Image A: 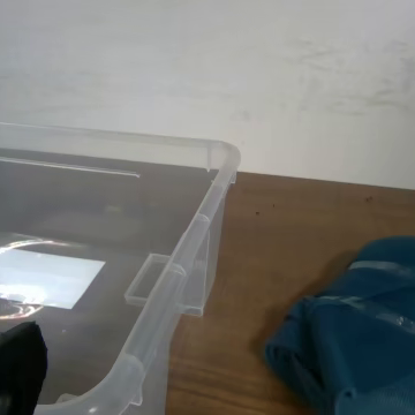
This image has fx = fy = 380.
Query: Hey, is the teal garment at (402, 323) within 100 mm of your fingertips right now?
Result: No
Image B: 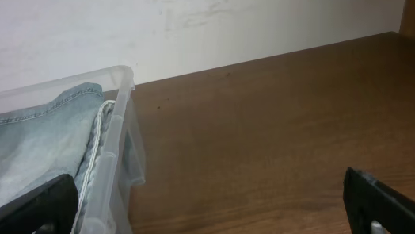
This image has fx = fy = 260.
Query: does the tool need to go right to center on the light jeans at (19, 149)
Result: No
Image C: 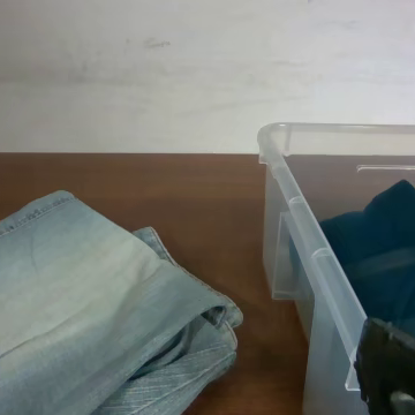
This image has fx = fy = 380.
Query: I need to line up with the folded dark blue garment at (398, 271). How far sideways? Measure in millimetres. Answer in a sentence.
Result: It comes to 152 mm right.
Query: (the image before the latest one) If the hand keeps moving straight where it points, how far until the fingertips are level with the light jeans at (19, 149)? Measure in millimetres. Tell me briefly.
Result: Roughly 166 mm ahead of the tips.
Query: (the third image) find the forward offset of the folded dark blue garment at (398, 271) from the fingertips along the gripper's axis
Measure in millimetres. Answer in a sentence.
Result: It's 142 mm.
